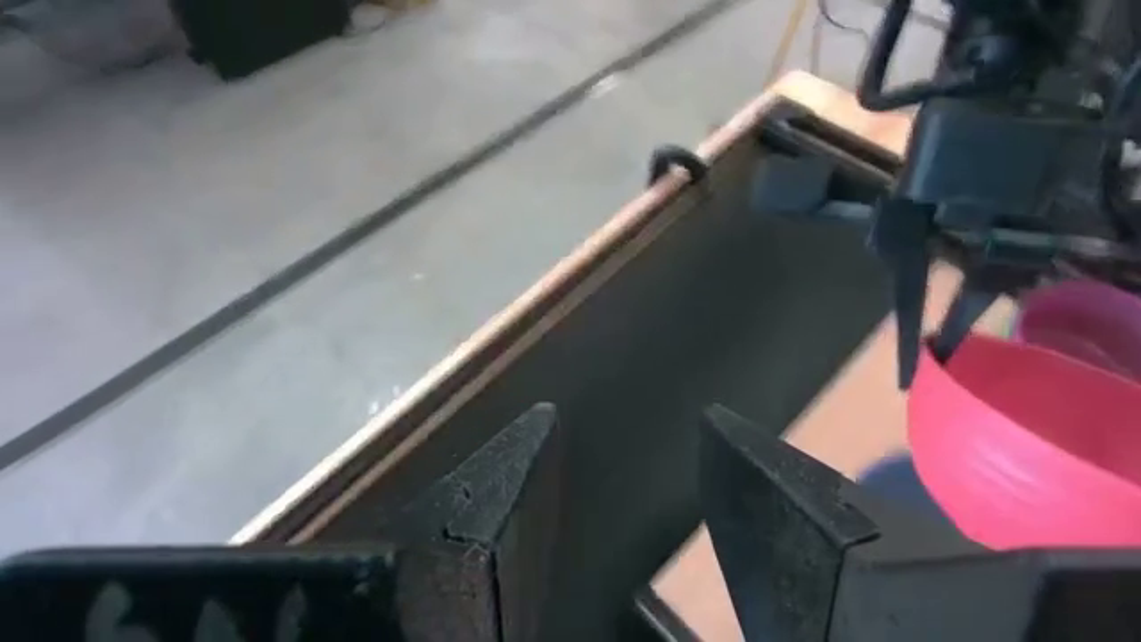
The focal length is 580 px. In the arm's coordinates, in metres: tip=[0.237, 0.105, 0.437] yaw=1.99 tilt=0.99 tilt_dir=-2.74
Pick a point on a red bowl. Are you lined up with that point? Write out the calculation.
Red bowl: at (1047, 444)
Spot straight below the gripper: below the image
Error right in the image ≈ 0.176 m
Error up in the image ≈ 0.048 m
Image right, in the arm's axes = (cos(yaw), sin(yaw)) = (cos(1.99), sin(1.99)) = (-0.407, 0.913)
Image up, in the arm's axes = (-sin(yaw), cos(yaw)) = (-0.913, -0.407)
Move = error right × image right + error up × image up = 0.176 × (-0.407, 0.913) + 0.048 × (-0.913, -0.407) = (-0.115, 0.141) m
New position = tip + move = (0.237, 0.105) + (-0.115, 0.141) = (0.122, 0.246) m
Length of the move = √((-0.115)² + 0.141²) = 0.182 m
Lined up (within 0.02 m)? 0.182 ≥ 0.02, so no
